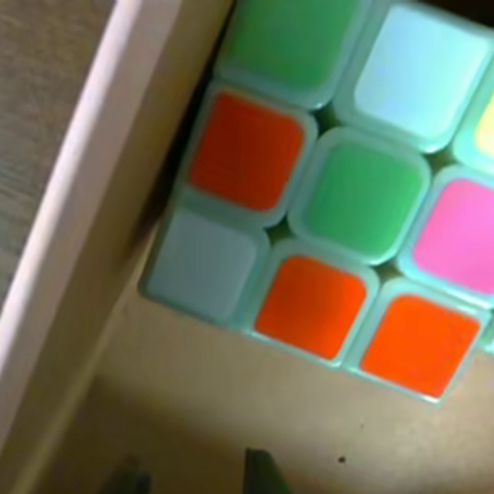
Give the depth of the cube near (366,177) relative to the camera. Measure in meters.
0.081 m
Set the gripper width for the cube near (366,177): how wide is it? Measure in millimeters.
18 mm
